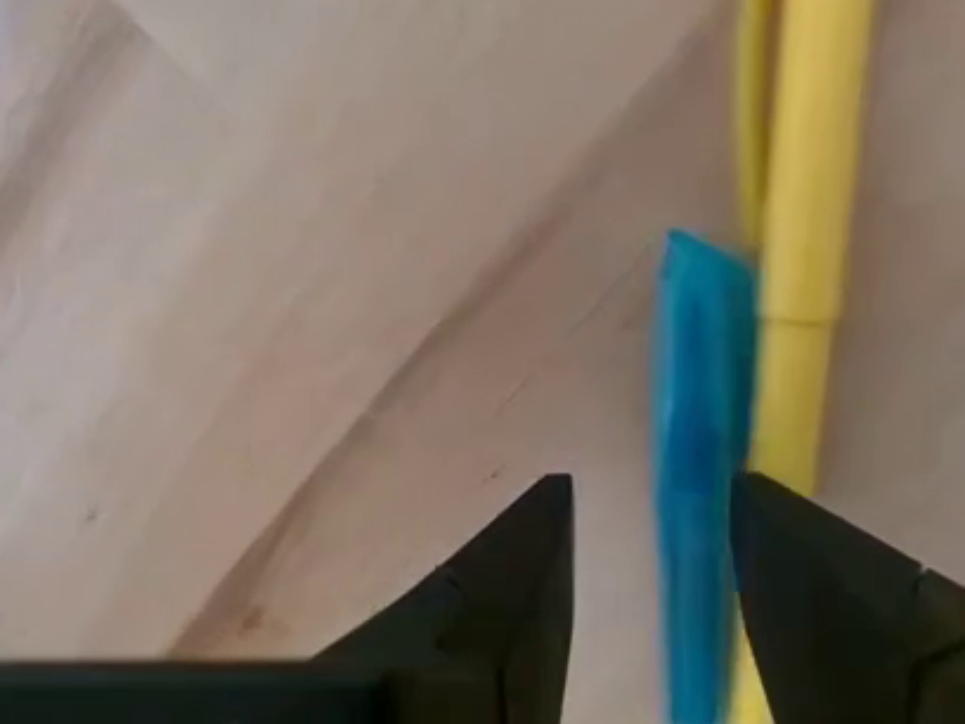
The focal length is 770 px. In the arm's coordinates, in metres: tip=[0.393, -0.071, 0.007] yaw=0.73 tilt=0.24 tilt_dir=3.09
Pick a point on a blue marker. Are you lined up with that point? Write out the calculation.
Blue marker: at (698, 481)
Where the gripper would land: (666, 483)
Offset right in the picture ≈ 0.006 m
Offset up in the picture ≈ 0.000 m
Picture right, in the arm's axes = (cos(yaw), sin(yaw)) = (cos(0.73), sin(0.73)) = (0.745, 0.667)
Picture up, in the arm's axes = (-sin(yaw), cos(yaw)) = (-0.667, 0.745)
Move = offset right * picture right + offset up * picture up = 0.006 * (0.745, 0.667) + 0.000 * (-0.667, 0.745) = (0.004, 0.004) m
New position = tip + move = (0.393, -0.071) + (0.004, 0.004) = (0.397, -0.067) m
Length of the move = sqrt(0.004^2 + 0.004^2) = 0.006 m
Lined up (within 0.02 m)? 0.006 < 0.02, so yes
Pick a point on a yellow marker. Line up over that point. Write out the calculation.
Yellow marker: at (807, 230)
Where the gripper would land: (666, 483)
Offset right in the picture ≈ 0.020 m
Offset up in the picture ≈ 0.040 m
Picture right, in the arm's axes = (cos(yaw), sin(yaw)) = (cos(0.73), sin(0.73)) = (0.745, 0.667)
Picture up, in the arm's axes = (-sin(yaw), cos(yaw)) = (-0.667, 0.745)
Move = offset right * picture right + offset up * picture up = 0.020 * (0.745, 0.667) + 0.040 * (-0.667, 0.745) = (-0.012, 0.043) m
New position = tip + move = (0.393, -0.071) + (-0.012, 0.043) = (0.381, -0.028) m
Length of the move = sqrt((-0.012)^2 + 0.043^2) = 0.045 m
Already lined up (within 0.02 m)? 0.045 >= 0.02, so no
